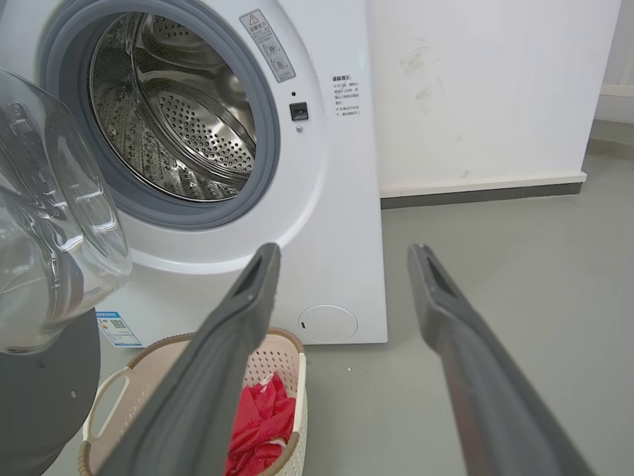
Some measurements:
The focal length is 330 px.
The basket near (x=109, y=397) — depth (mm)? 516 mm.
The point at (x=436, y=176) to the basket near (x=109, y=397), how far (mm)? 999 mm.
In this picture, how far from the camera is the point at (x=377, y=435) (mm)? 538 mm.
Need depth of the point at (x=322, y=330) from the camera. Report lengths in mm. 643 mm.
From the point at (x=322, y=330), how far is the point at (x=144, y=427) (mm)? 603 mm.
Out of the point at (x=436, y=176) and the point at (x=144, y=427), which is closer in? The point at (x=144, y=427).
